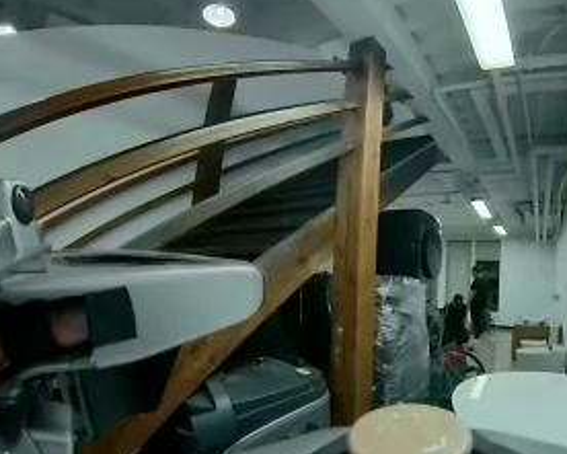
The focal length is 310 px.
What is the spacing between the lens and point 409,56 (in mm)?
1415

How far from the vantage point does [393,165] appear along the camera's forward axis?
5.554 feet

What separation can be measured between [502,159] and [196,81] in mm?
2317

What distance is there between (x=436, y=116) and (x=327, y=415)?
1.82 metres

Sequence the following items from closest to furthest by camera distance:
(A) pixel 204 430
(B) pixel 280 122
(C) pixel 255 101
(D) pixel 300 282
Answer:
(A) pixel 204 430
(B) pixel 280 122
(D) pixel 300 282
(C) pixel 255 101

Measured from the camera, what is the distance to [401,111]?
6.358 feet

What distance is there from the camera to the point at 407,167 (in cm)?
176.8

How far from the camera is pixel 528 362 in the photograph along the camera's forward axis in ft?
6.70

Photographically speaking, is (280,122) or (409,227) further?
(409,227)

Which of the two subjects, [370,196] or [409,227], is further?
[409,227]

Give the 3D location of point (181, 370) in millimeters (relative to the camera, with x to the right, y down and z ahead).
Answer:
(-286, 361, 808)

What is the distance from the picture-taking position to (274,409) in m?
0.82

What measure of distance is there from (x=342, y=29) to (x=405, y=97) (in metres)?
0.57

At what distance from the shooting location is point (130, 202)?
5.983ft

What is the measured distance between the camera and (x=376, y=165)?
50.31 inches

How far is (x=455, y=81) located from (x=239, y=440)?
1941mm

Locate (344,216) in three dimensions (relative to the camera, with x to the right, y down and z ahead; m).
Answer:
(0.233, -0.043, 1.230)

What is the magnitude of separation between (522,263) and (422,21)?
2738mm

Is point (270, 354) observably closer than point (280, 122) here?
No

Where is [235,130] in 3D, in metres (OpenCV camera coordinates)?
(-0.130, -0.247, 0.849)

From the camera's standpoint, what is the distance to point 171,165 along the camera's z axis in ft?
6.51

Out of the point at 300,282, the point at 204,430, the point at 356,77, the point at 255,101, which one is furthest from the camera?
the point at 255,101

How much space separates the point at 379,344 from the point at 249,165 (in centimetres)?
150.6
